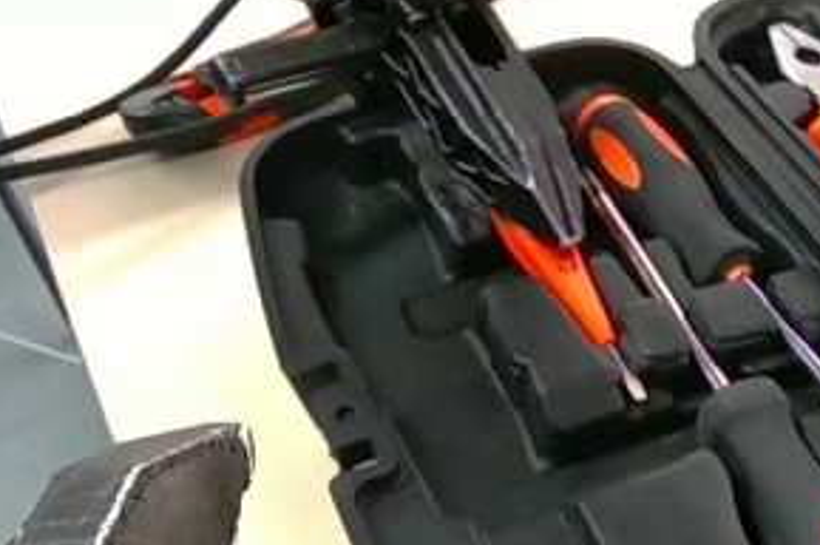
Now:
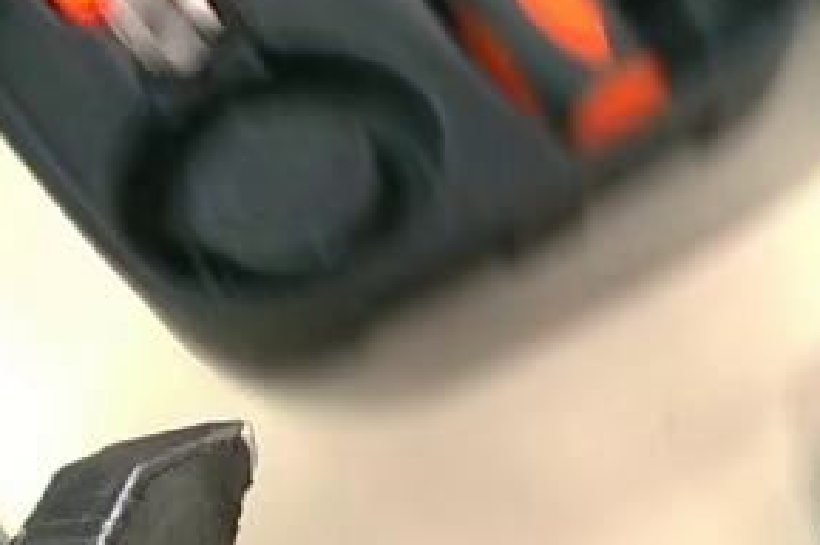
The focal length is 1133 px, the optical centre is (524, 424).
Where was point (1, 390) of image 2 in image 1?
out of view
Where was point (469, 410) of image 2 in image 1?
out of view
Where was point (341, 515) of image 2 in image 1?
out of view
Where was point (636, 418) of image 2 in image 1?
out of view
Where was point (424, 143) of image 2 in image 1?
out of view
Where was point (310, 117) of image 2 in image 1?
out of view
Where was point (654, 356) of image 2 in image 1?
out of view
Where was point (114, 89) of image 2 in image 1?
out of view
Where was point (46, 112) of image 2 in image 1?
out of view
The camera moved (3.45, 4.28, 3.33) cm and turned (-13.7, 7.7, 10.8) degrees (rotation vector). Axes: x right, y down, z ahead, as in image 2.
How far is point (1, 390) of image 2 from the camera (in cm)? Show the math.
Same point in image 1: out of view, so can't triangulate
Depth: about 20.5 cm
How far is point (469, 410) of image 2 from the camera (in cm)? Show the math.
Same point in image 1: out of view, so can't triangulate
Depth: about 19.6 cm
